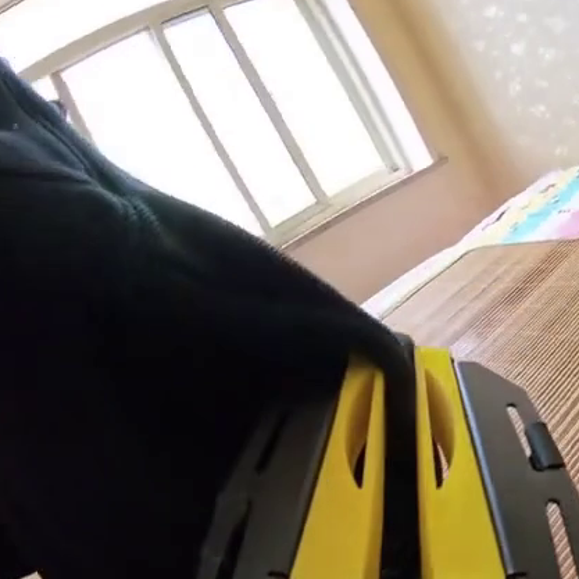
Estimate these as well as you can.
Depth to pixel column 368, row 117, please. Report lengths in metres. Leave out the unit.

1.69

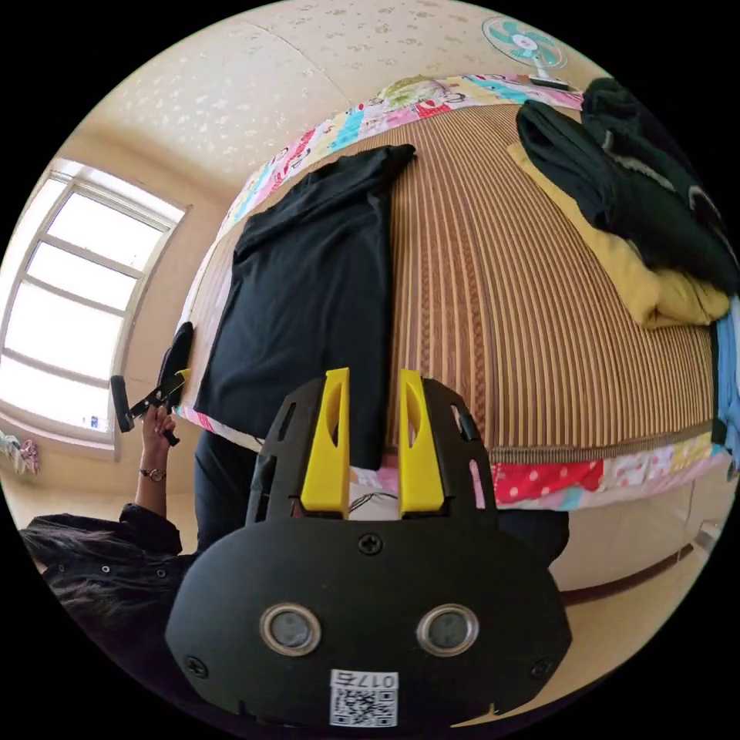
Depth to pixel column 208, row 502, please. Report lengths in metres. Leave out the unit.

0.33

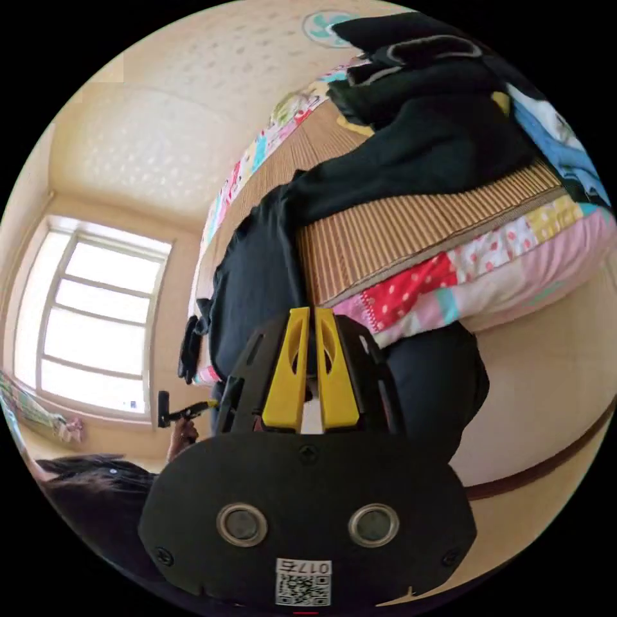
Depth to pixel column 355, row 184, please. Report lengths in metres. Leave out the unit.

0.20

